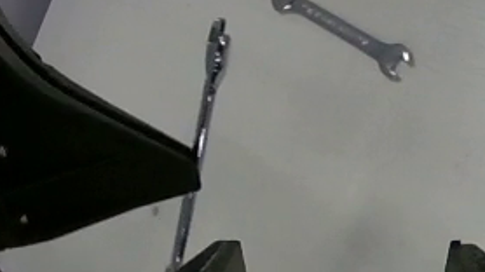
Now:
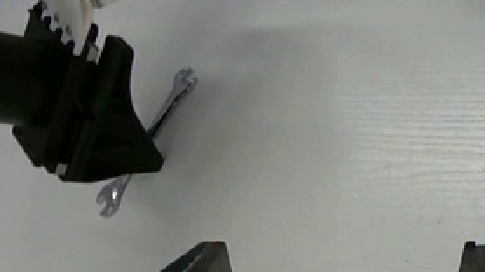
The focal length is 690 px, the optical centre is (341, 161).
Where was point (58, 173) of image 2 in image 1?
moved
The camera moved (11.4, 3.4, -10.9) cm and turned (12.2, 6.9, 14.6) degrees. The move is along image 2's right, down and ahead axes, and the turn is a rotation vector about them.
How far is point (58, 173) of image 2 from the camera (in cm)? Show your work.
Match in image 1: it moved, so can't triangulate
Depth ≈ 44.9 cm
